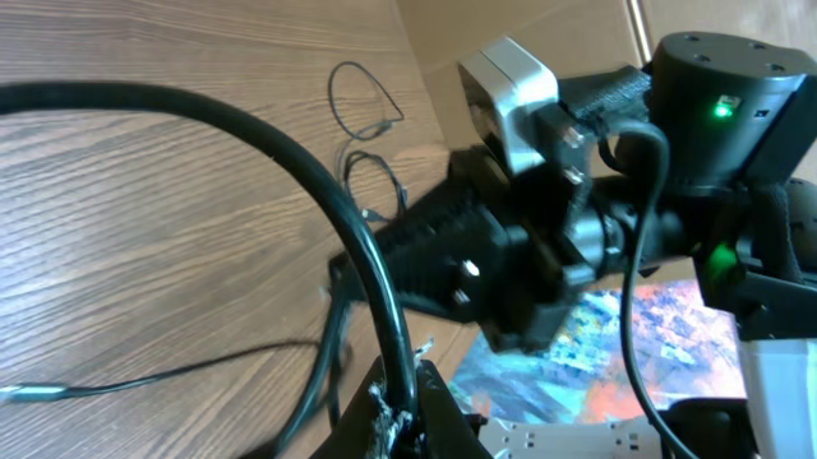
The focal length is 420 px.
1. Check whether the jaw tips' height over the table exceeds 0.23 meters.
Yep
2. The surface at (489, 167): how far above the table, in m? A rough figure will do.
Around 0.34 meters
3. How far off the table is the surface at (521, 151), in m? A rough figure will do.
Around 0.37 meters
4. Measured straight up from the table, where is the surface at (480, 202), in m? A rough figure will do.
Around 0.34 meters
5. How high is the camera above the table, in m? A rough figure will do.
Around 0.42 meters
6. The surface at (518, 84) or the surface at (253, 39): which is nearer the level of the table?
The surface at (253, 39)
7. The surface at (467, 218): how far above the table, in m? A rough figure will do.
Around 0.34 meters
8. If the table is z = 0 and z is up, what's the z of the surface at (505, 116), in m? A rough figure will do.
Around 0.37 meters
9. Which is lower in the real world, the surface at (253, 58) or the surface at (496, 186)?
The surface at (253, 58)
